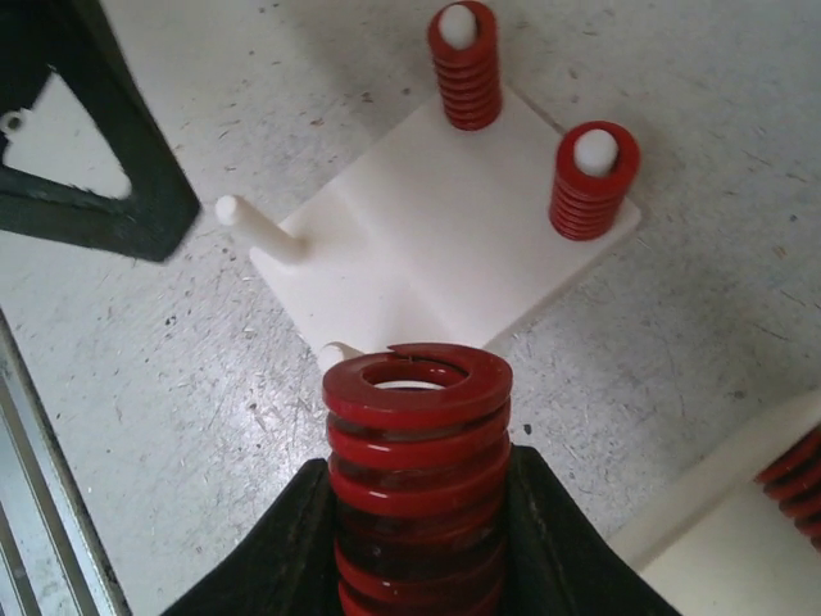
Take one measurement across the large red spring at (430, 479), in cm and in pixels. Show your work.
True size: about 2.8 cm
Endpoints: (331, 479), (504, 479)
Size in pixels = 504 - 331 = 173 px
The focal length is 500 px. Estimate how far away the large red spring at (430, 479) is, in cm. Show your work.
Distance from the camera = focal length * true size / size in pixels = 500 * 2.8 / 173 = 8.1 cm
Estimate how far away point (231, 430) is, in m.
0.253
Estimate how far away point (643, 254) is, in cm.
23.0
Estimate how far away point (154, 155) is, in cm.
11.0
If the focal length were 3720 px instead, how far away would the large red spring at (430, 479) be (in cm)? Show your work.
Distance from the camera = focal length * true size / size in pixels = 3720 * 2.8 / 173 = 60.2 cm
